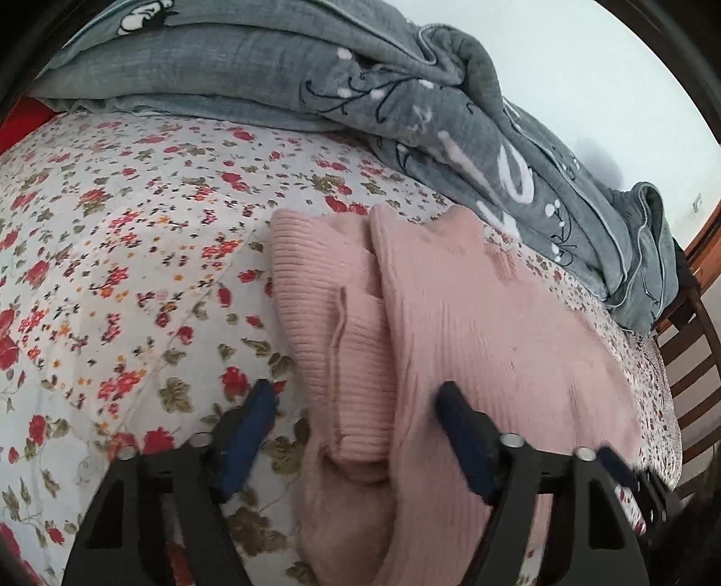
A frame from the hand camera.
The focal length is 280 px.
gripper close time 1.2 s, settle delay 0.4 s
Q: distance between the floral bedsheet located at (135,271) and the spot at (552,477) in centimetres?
Just about 18.9 cm.

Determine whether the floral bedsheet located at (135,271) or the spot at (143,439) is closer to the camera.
The nearer one is the spot at (143,439).

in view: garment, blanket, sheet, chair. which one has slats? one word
Chair

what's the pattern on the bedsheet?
It has a print of red flowers with green leaves on a white background.

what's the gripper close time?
The gripper close time is 1.2 s.

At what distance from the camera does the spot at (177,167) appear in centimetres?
It's 16.3 cm away.

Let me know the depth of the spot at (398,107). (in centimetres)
Approximately 24.0 cm.

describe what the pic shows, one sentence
A gripper is held over a pink ribbed garment lying on a flowery bedsheet, with a bunched-up grey blanket behind it.

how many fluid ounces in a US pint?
16 fluid ounces

